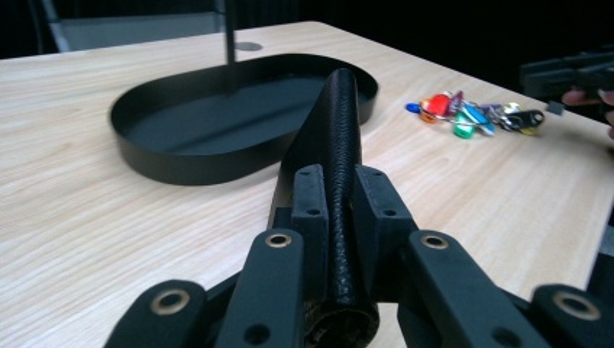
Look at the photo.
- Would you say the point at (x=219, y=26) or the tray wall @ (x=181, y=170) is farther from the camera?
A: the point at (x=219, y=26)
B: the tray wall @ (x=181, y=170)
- A
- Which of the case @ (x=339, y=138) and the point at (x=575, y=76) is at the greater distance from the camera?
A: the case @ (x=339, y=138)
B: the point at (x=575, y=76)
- B
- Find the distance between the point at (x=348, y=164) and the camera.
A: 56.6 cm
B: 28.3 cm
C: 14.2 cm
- C
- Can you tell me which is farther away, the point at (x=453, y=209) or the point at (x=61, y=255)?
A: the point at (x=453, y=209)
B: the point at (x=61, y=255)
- A
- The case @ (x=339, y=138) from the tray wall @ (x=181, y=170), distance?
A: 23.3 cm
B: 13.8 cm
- B
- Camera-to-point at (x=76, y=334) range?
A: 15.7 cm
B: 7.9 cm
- A
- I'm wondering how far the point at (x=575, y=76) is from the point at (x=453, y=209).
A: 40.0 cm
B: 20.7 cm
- B
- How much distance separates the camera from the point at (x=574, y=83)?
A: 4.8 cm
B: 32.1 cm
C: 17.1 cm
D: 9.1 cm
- B
